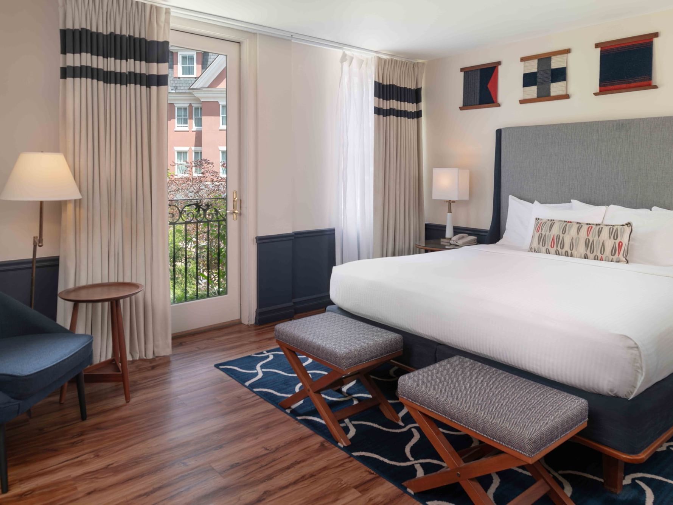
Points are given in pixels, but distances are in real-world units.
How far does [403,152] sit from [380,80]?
0.72 metres

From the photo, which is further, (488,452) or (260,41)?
(260,41)

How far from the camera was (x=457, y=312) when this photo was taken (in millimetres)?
2693

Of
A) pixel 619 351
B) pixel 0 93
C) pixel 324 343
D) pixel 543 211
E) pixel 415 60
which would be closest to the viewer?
pixel 619 351

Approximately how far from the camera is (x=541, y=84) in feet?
14.7

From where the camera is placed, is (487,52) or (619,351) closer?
(619,351)

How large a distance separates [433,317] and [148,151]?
225 cm

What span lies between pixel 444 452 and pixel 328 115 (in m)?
3.50

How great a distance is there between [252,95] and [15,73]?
1672 millimetres

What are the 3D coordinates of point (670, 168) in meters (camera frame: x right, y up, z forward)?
(2.37, 0.60, 3.72)

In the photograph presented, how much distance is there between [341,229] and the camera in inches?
196

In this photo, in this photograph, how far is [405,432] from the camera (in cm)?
270

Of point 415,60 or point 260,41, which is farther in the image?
point 415,60

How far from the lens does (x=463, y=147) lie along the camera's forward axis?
5.16 meters

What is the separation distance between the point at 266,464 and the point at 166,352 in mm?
1657

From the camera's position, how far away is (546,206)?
167 inches

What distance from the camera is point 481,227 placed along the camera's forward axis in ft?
16.7

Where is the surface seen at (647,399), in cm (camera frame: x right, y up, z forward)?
(126, -59, 212)

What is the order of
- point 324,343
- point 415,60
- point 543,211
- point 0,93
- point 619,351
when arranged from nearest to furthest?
point 619,351, point 324,343, point 0,93, point 543,211, point 415,60

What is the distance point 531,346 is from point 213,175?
285 centimetres

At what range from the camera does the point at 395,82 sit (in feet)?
16.8

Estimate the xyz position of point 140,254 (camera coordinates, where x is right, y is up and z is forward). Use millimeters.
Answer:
(-1350, -12, 3619)

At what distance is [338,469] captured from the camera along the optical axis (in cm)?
236
